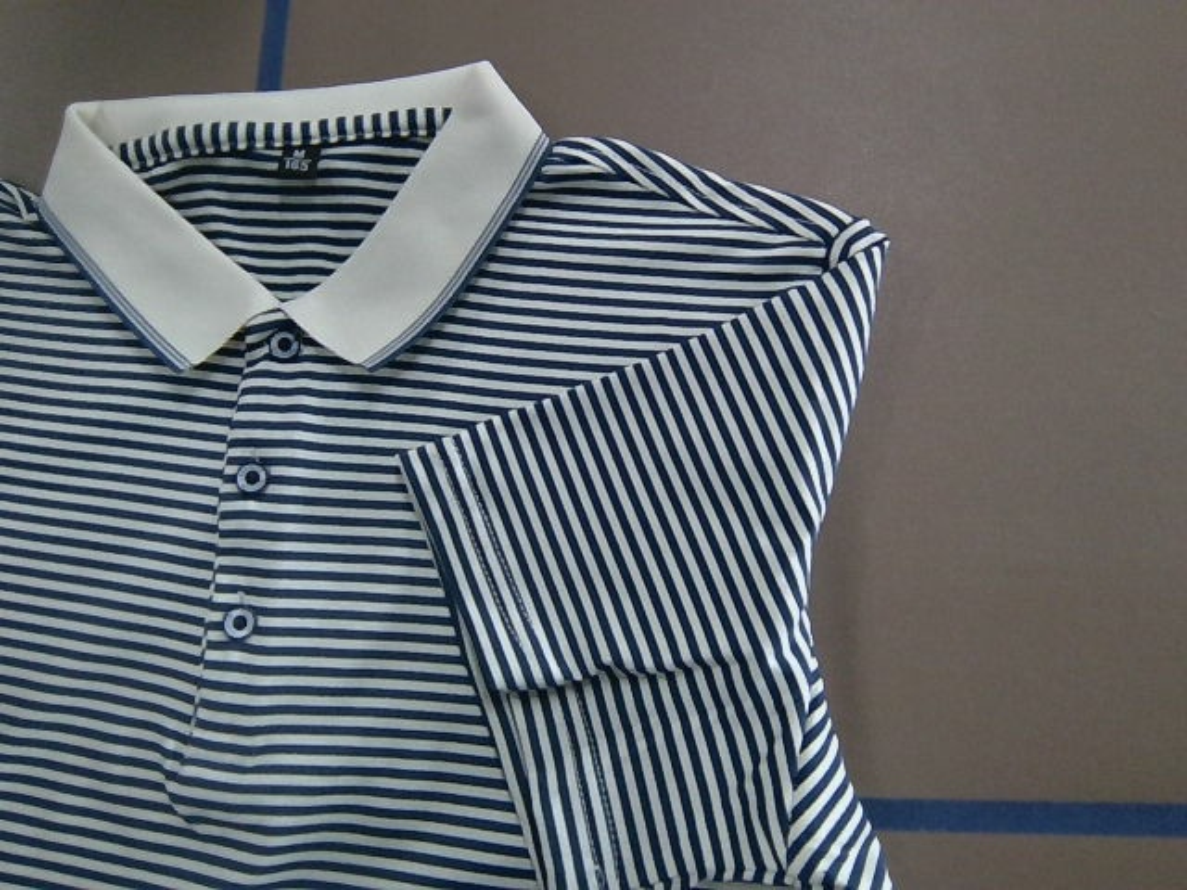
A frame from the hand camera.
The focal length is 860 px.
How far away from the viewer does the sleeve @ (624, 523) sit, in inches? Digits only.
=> 11.4
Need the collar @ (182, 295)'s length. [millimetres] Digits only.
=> 167
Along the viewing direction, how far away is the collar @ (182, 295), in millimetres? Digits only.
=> 313
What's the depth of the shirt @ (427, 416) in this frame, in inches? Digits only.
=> 12.0
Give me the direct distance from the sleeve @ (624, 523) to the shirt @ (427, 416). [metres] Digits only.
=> 0.080
